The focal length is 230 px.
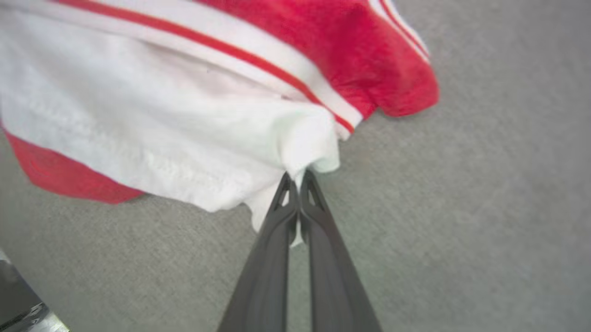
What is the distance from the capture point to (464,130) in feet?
0.435

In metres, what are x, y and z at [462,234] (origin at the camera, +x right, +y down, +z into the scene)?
(0.101, 0.043, 0.131)

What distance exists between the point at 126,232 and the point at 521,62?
0.890ft

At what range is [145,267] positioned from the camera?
0.126m

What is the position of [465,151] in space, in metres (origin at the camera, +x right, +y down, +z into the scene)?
(0.103, -0.007, 0.132)

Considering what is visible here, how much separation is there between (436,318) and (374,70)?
14.7cm

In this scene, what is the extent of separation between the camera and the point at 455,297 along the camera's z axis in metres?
0.130

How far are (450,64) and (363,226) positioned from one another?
0.369ft

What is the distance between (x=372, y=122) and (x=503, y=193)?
0.094 m

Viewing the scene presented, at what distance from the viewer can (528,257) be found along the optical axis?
0.439 feet

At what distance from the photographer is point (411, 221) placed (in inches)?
5.07

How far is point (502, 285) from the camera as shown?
13.2cm

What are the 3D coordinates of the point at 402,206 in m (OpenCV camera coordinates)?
(0.063, 0.025, 0.129)

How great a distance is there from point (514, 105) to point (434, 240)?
102 millimetres

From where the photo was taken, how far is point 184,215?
0.409 feet

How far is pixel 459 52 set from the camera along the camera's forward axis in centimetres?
13.6

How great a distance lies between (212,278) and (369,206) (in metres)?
0.098

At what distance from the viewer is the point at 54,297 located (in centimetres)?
12.4
